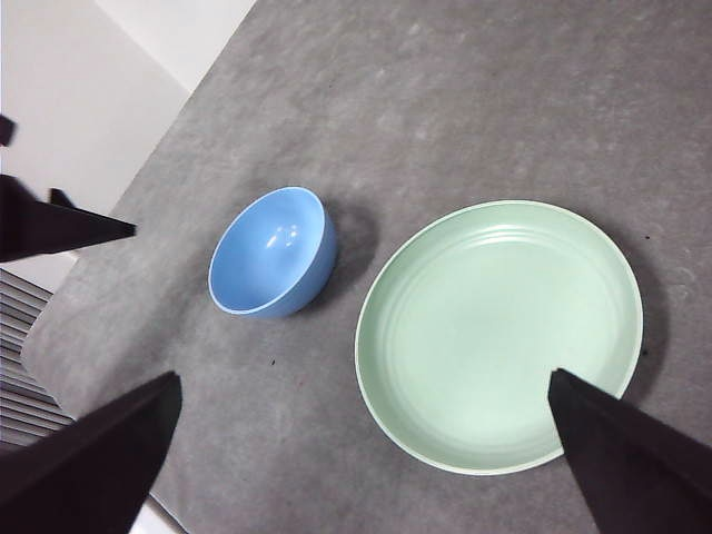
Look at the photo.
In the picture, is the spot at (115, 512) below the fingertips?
Yes.
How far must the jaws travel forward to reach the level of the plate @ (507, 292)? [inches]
9.2 in.
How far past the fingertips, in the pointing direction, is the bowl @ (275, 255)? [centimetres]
38.2 cm.
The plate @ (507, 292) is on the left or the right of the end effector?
Right.
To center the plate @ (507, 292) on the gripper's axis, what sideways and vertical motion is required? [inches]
Right 4.1 in and down 3.2 in.
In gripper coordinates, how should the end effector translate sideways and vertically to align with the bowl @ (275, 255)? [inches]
Left 3.6 in and down 4.1 in.
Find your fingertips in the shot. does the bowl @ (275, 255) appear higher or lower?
Higher.
